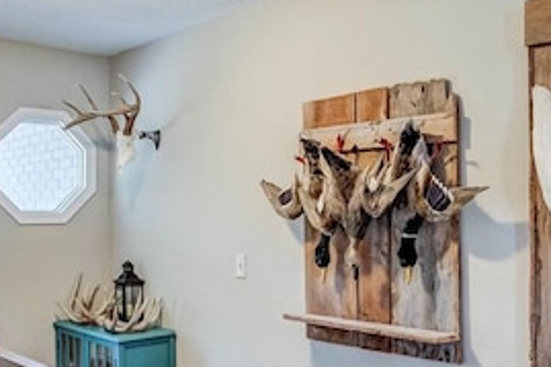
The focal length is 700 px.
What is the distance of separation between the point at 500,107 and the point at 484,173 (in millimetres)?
215

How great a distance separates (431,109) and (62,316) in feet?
8.69

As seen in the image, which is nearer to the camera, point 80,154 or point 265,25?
point 265,25

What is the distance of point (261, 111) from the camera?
10.8 feet

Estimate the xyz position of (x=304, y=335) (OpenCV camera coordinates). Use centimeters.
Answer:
(12, 65, 295)

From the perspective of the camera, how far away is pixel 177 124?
383cm

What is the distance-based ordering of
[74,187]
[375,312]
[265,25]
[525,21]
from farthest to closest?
1. [74,187]
2. [265,25]
3. [375,312]
4. [525,21]

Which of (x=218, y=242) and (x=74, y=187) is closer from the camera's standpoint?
(x=218, y=242)

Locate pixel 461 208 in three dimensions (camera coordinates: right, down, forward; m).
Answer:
(0.63, 0.09, 2.34)

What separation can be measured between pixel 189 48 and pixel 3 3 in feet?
2.94

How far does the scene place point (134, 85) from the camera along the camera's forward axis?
422 cm

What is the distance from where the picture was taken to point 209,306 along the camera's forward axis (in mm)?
3514

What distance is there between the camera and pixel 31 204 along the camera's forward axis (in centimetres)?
412

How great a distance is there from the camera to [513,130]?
88.7 inches

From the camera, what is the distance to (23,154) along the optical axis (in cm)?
413

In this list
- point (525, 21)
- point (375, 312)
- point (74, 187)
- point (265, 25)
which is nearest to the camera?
point (525, 21)

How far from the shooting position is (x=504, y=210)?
2.26m

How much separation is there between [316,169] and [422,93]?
52 centimetres

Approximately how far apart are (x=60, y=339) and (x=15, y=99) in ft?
4.54

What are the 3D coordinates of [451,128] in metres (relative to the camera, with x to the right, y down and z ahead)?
(0.60, -0.18, 2.42)

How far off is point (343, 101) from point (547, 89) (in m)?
0.92

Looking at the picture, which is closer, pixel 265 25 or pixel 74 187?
pixel 265 25

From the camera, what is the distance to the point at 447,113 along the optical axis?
7.99ft
